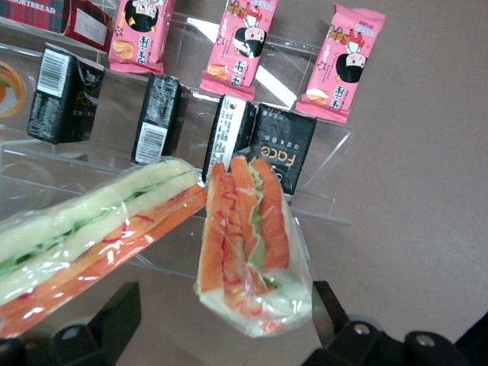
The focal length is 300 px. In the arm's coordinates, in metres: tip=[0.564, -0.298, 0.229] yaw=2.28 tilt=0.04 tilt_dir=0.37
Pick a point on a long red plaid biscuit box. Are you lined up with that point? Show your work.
Long red plaid biscuit box: at (77, 19)
Going straight down, the gripper lands at: (228, 284)
Gap right in the picture ≈ -0.142 m
Gap up in the picture ≈ 0.184 m
Picture right, in the arm's axes = (cos(yaw), sin(yaw)) = (cos(2.28), sin(2.28)) = (-0.651, 0.759)
Picture up, in the arm's axes = (-sin(yaw), cos(yaw)) = (-0.759, -0.651)
Move = gap right · picture right + gap up · picture up = -0.142 · (-0.651, 0.759) + 0.184 · (-0.759, -0.651) = (-0.047, -0.228) m
Goal = tip + move = (0.564, -0.298) + (-0.047, -0.228) = (0.517, -0.526) m
Distance to move = √((-0.047)² + (-0.228)²) = 0.233 m
Lined up (within 0.02 m)? 0.233 ≥ 0.02, so no
